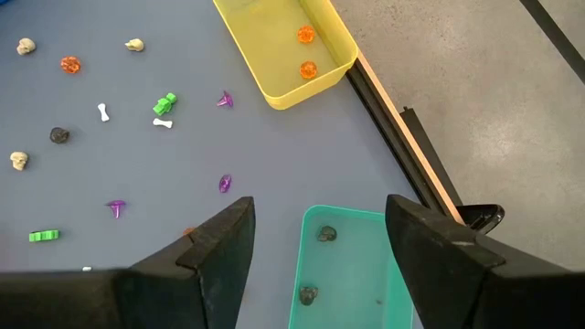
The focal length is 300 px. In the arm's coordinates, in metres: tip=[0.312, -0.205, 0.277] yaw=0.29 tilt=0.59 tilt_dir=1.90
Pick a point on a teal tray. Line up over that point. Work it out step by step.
Teal tray: at (352, 274)
Going straight down, the gripper lands at: (303, 228)
Gap right in the picture ~ 0.061 m
Gap up in the picture ~ -0.057 m
Picture right, in the arm's axes = (cos(yaw), sin(yaw)) = (cos(0.29), sin(0.29)) = (0.958, 0.286)
Picture up, in the arm's axes = (-sin(yaw), cos(yaw)) = (-0.286, 0.958)
Move = gap right * picture right + gap up * picture up = 0.061 * (0.958, 0.286) + (-0.057) * (-0.286, 0.958) = (0.075, -0.037) m
Target = tip + move = (0.312, -0.205) + (0.075, -0.037) = (0.387, -0.242) m
Distance to move = sqrt(0.075**2 + (-0.037)**2) = 0.084 m
Lined up before moving (within 0.02 m)? 0.084 >= 0.02, so no
